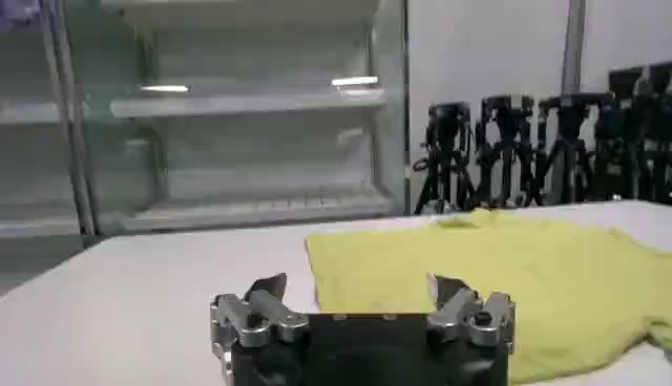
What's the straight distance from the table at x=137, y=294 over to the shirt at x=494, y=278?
46.9cm

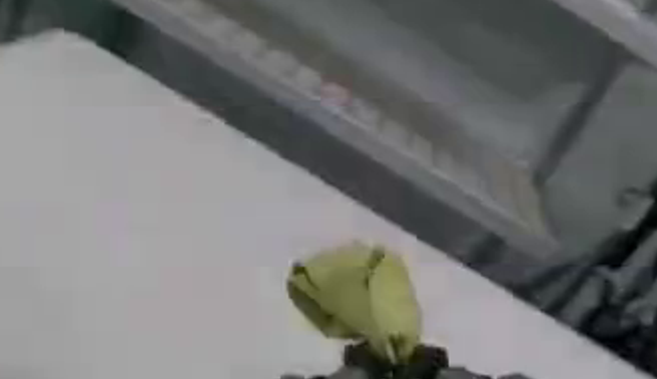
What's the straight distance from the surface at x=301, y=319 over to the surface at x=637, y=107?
88.5cm

